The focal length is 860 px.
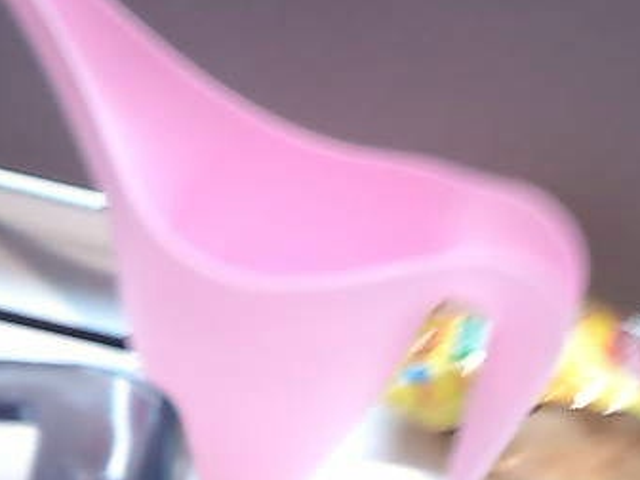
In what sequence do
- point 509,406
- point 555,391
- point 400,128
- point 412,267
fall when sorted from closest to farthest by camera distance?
point 412,267 < point 509,406 < point 555,391 < point 400,128

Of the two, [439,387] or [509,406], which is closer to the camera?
[509,406]

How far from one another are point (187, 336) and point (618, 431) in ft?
0.91

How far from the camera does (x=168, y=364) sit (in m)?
0.39

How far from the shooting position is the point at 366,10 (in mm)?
516

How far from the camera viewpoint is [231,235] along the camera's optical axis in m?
0.43

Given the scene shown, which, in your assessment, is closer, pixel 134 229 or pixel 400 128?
pixel 134 229

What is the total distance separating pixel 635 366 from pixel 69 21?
1.222 feet

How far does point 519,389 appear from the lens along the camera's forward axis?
37.1 centimetres

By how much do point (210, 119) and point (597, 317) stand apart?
298mm

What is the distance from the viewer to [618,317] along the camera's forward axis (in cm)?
60.6

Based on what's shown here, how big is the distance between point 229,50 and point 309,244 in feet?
0.58

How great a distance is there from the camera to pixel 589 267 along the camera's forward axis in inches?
23.64

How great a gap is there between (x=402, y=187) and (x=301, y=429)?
0.12 m

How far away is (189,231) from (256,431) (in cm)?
10.2

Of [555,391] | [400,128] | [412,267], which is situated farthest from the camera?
[400,128]

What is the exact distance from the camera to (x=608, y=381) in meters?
0.50

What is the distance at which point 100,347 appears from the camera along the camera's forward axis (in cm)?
55.0

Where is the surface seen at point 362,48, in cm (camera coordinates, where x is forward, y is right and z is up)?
(53.0, 2.6, 11.4)

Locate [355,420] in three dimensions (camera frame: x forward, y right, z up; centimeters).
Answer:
(40.5, 1.7, -8.5)

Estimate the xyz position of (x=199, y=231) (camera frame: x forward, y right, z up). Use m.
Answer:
(0.422, -0.059, 0.004)

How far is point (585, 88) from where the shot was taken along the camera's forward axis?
1.712 ft
